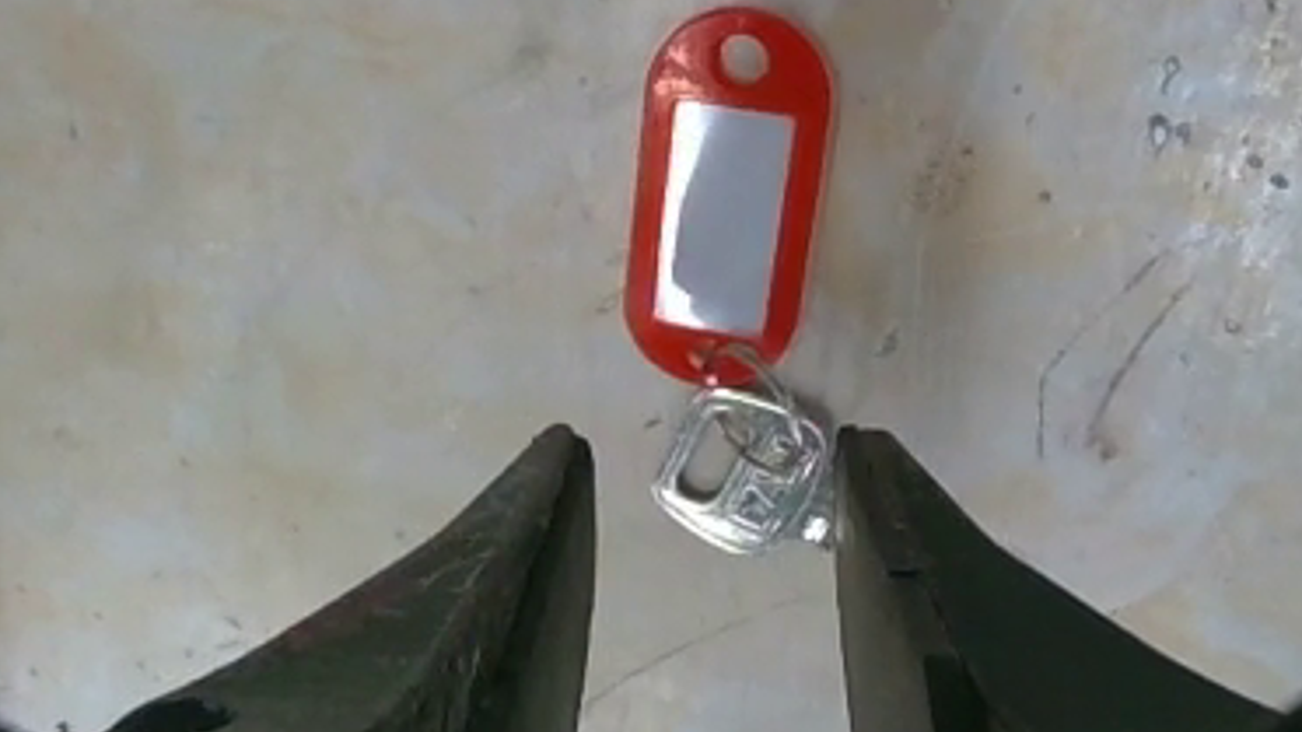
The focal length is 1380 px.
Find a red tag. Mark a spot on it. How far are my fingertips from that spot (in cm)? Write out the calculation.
Where the fingertips would meet: at (721, 450), depth ≈ 14.9 cm
Red tag: at (736, 113), depth ≈ 16.7 cm
Forward = object depth - fingertip depth = 16.7 - 14.9 = 1.8 cm
Right of the fingertips ≈ 0.1 cm
Down from the fingertips ≈ -3.8 cm
Distance = √(forward² + right² + down²) = √(1.8² + 0.1² + (-3.8)²) = 4.2 cm
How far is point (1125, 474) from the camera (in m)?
0.18
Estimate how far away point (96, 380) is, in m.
0.20
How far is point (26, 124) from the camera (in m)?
0.18
